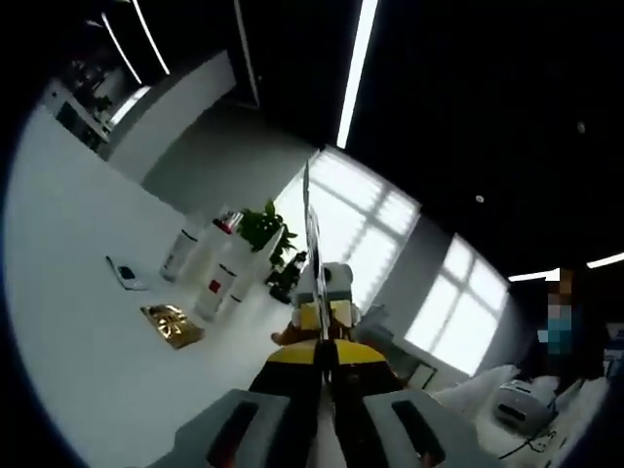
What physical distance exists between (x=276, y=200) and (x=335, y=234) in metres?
0.87

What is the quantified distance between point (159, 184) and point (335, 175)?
9.014 feet

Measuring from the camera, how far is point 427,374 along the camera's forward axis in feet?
6.87

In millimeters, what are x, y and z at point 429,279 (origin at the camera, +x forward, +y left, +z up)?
(2538, -1476, -459)

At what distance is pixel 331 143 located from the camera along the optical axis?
278.8 centimetres

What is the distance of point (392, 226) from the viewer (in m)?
2.68

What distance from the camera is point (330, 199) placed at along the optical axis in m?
2.66

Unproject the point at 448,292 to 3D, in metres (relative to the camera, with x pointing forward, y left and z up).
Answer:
(2.507, -1.802, -0.659)

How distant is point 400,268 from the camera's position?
8.354 ft

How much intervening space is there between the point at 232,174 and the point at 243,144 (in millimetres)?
528

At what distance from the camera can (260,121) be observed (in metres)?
2.78

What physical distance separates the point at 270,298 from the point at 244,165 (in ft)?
7.93

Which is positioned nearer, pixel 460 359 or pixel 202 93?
pixel 202 93

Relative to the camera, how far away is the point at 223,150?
102.63 inches

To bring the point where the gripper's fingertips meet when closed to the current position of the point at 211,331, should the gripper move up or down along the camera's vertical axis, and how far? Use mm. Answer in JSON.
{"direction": "down", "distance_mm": 67}

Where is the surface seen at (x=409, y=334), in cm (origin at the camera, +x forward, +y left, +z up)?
(235.1, -115.3, -116.4)

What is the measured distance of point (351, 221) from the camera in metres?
2.63

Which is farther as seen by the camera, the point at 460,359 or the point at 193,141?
the point at 193,141

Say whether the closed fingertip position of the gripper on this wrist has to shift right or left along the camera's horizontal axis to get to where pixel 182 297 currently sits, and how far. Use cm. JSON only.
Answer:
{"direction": "left", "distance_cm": 21.1}

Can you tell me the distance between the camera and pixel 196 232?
28.7cm

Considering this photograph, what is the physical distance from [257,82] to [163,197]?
214.7cm

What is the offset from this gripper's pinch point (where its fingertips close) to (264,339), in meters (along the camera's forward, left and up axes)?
(0.219, 0.102, -0.122)

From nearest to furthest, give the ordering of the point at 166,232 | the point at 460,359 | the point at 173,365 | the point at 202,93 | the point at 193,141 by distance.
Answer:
the point at 173,365 → the point at 166,232 → the point at 202,93 → the point at 460,359 → the point at 193,141

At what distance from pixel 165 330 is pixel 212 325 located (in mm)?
99

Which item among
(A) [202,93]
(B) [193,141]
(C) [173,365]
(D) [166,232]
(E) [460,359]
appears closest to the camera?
(C) [173,365]

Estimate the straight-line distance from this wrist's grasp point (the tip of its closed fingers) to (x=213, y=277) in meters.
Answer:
0.20

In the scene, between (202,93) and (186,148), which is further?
(186,148)
